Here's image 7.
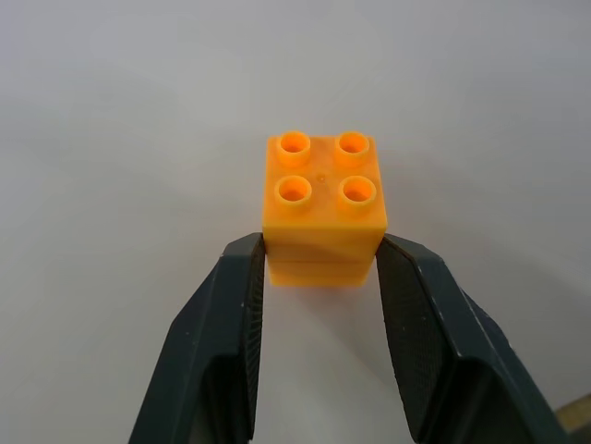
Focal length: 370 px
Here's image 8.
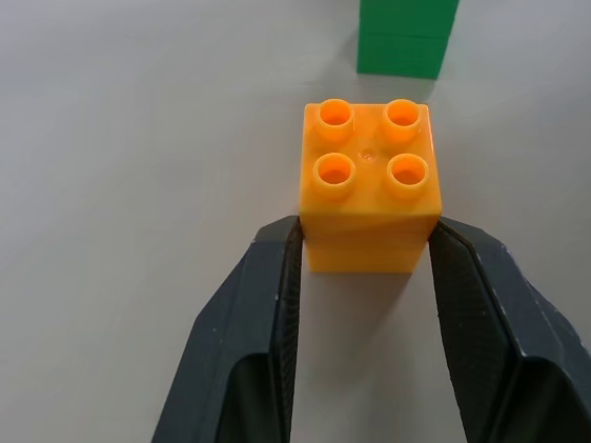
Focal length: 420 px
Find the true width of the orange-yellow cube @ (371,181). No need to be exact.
0.03 metres.
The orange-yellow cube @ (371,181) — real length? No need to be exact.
0.04 metres.
